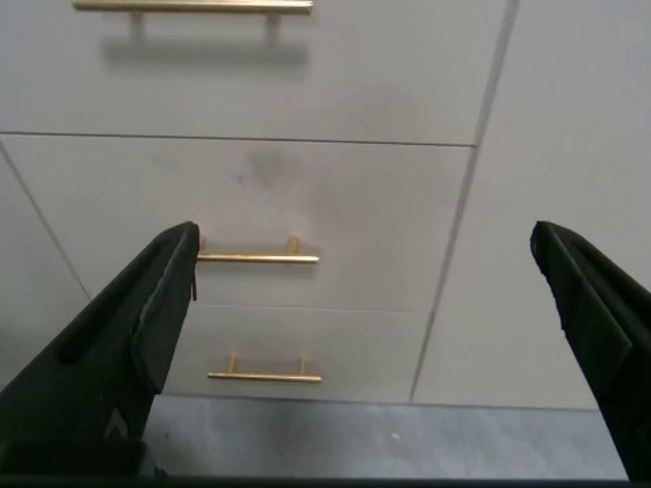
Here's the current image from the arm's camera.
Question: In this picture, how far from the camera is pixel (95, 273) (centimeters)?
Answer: Somewhere near 48.7 centimeters.

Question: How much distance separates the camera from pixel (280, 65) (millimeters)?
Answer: Around 312 millimeters.

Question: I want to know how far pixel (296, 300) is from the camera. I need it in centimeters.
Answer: About 51.1 centimeters.

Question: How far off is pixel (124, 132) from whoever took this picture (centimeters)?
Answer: The depth is 35.5 centimeters.

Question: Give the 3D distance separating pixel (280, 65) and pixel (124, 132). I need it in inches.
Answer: 5.5 inches

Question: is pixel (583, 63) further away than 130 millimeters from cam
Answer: yep

